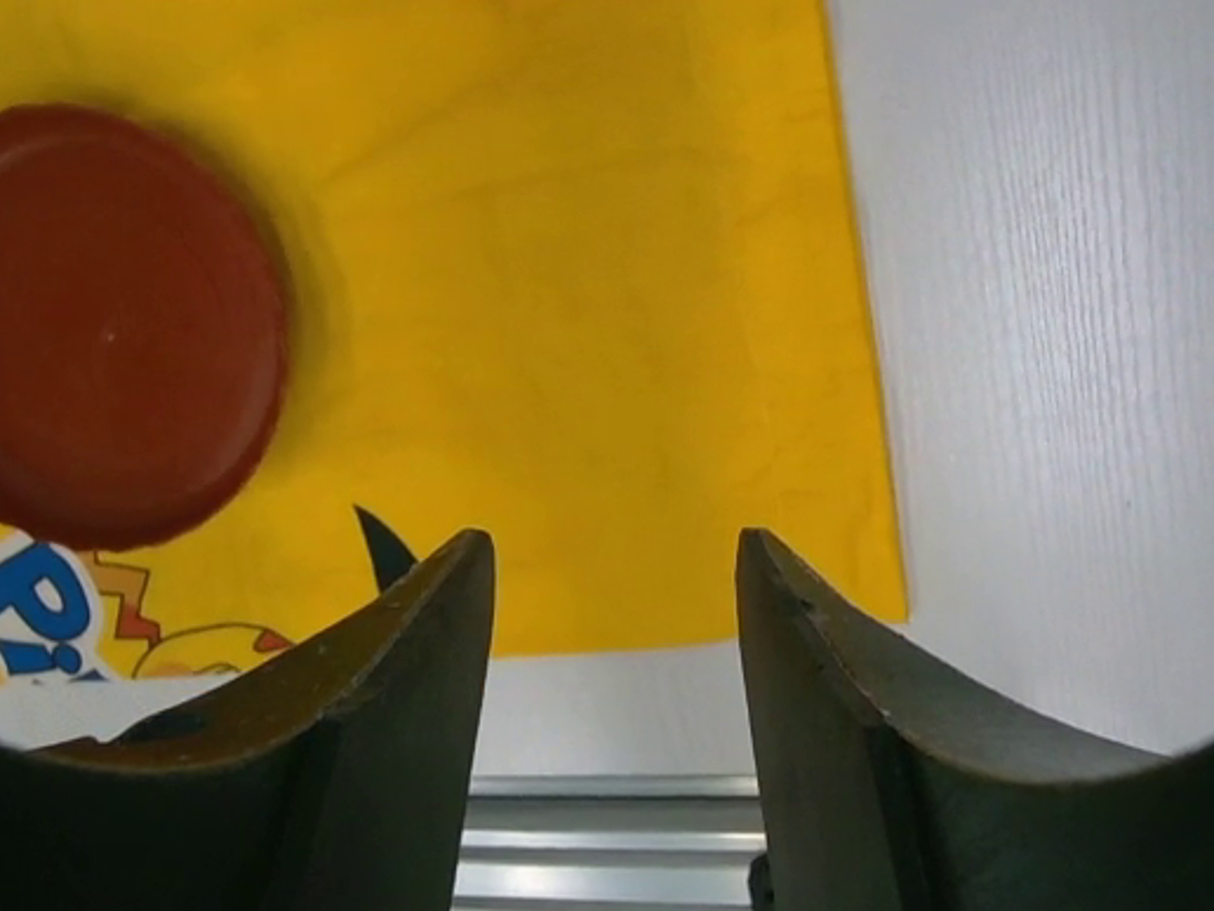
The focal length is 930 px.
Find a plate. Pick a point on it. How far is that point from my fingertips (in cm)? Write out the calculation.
Where the fingertips would meet: pixel (612, 540), depth ≈ 14.9 cm
Plate: pixel (83, 326), depth ≈ 38.8 cm
Forward = object depth - fingertip depth = 38.8 - 14.9 = 23.9 cm
Right of the fingertips ≈ -23.0 cm
Down from the fingertips ≈ -5.8 cm
Total distance = √(forward² + right² + down²) = √(23.9² + (-23.0)² + (-5.8)²) = 33.7 cm
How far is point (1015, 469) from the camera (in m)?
0.325
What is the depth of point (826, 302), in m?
0.319
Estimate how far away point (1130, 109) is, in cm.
28.2
